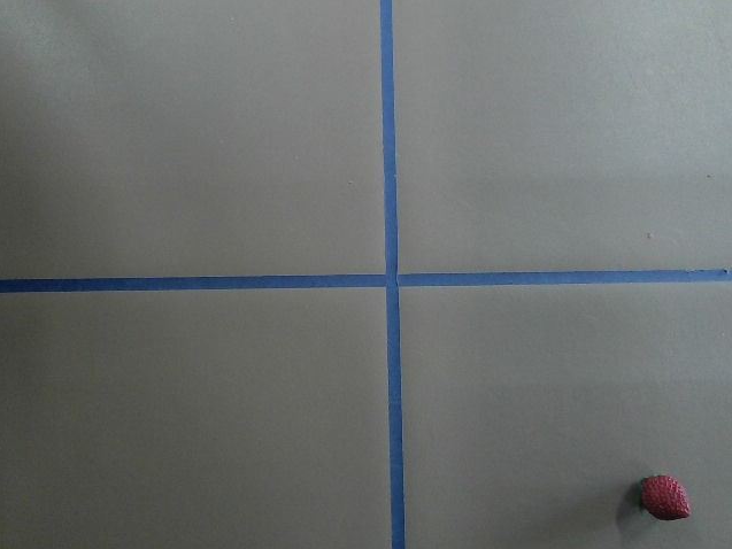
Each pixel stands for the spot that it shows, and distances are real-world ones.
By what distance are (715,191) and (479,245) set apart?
19.7 cm

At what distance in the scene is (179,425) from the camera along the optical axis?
15.75 inches

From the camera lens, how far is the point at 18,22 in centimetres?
43.6

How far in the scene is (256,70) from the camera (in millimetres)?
434

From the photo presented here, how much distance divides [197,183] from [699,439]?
0.435 metres

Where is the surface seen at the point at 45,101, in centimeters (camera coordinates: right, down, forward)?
(-25.7, -13.9, 42.8)

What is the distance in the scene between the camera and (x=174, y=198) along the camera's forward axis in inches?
16.56

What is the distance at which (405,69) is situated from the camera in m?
0.437

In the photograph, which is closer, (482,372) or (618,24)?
(482,372)

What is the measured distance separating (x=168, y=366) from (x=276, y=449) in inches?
4.06

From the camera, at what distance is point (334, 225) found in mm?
420

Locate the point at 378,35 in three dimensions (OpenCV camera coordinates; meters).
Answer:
(0.010, -0.197, 0.440)

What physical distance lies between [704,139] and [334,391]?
36.1cm

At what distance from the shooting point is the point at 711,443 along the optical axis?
40.5cm

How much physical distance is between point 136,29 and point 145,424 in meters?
0.316

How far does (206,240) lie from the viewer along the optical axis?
0.417 metres

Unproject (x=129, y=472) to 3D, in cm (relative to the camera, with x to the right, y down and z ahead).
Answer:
(-17.6, 14.7, 39.5)

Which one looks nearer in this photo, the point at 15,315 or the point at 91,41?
the point at 15,315

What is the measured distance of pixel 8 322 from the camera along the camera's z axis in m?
0.407

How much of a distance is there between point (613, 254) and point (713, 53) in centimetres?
19.4

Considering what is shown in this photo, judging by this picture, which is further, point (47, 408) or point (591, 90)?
point (591, 90)
